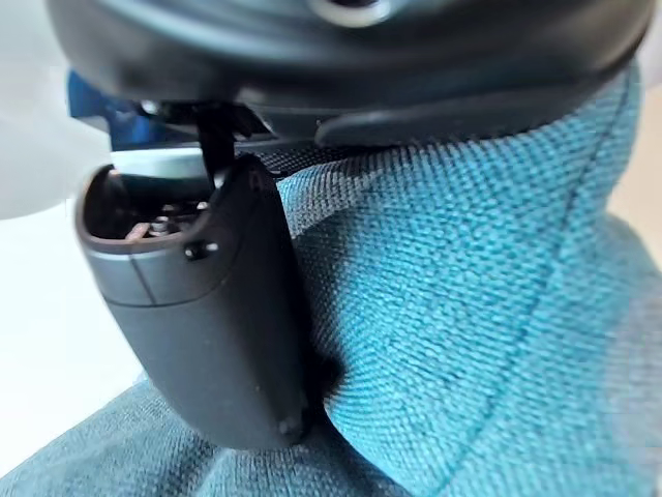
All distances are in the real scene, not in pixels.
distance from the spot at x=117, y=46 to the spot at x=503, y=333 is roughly 7 centimetres
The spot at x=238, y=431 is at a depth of 7 centimetres.
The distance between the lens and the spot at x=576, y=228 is 5 centimetres.
